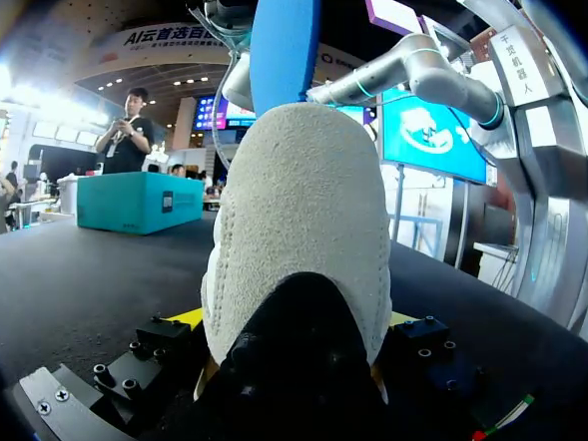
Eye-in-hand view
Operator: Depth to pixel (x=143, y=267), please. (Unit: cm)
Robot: 22.0cm
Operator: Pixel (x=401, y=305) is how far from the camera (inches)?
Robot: 7.4in
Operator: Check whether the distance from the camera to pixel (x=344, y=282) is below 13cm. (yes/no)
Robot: Yes
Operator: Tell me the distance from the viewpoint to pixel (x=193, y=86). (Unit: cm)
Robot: 581.5cm
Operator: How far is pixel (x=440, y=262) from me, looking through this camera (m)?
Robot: 0.357m
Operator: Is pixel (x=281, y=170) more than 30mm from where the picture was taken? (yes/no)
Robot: Yes
